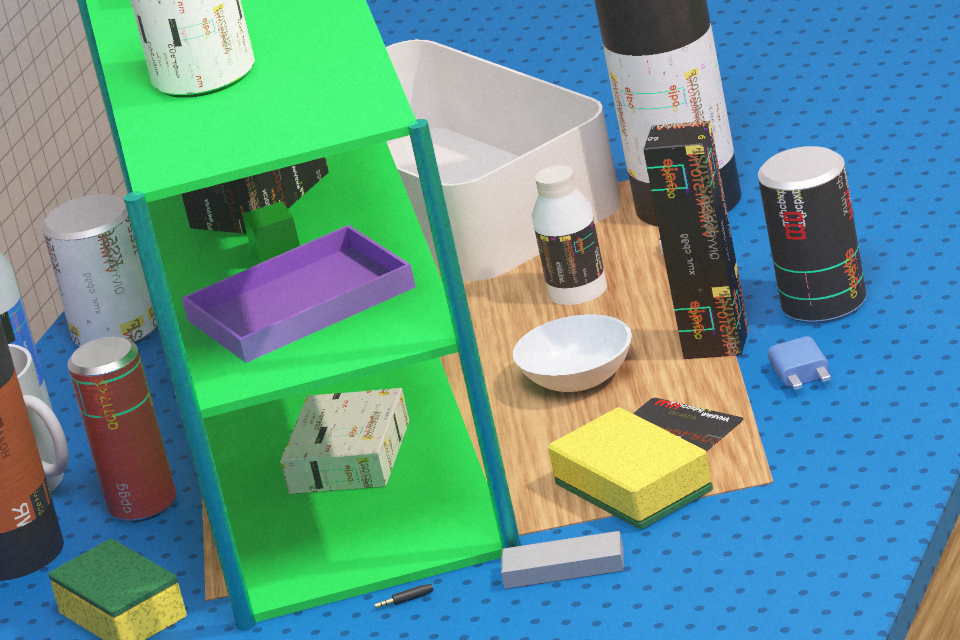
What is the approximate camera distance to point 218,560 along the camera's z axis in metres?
2.851

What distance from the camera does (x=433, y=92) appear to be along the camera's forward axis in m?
3.404

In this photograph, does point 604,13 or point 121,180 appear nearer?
point 604,13

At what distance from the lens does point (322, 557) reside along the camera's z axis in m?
2.813

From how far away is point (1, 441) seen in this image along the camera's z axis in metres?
2.840

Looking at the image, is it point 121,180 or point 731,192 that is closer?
point 731,192

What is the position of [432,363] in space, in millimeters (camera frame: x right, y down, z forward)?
(-37, 34, 3037)

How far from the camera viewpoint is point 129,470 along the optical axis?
9.515ft

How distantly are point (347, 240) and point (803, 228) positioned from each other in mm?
353

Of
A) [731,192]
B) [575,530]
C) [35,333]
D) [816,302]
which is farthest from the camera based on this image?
[35,333]

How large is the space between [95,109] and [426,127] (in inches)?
43.85

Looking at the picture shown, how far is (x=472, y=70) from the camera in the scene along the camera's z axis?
3.340 m

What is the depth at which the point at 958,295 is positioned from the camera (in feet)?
9.803

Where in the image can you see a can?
(812, 234)

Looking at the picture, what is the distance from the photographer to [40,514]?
2882 mm

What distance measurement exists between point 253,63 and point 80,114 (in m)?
0.930

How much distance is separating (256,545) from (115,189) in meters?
0.936

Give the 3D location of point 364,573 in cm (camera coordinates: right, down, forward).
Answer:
(-8.2, 18.0, 278.2)

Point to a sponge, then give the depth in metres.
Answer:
(630, 467), 2.787 metres
